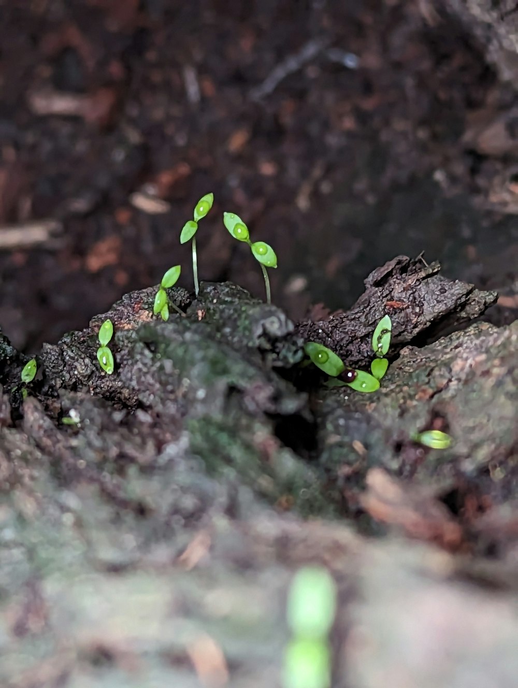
(1) From where this photo was taken, how far away is the wood chip seen at (148, 203)? Reply in plain English.
Solution: Roughly 159 mm.
(2) From where this photo was taken, how far away is the twig seen at (289, 67)? Reply in plain English.
Solution: Roughly 161 mm.
(3) From where this photo was taken, how far away is point (153, 126)? Reply in plain English.
Solution: Roughly 161 mm.
(4) From where this photo was taken, how far away is the thin pale stem seen at (195, 267)? Reply in plain English.
Solution: Roughly 92 mm.
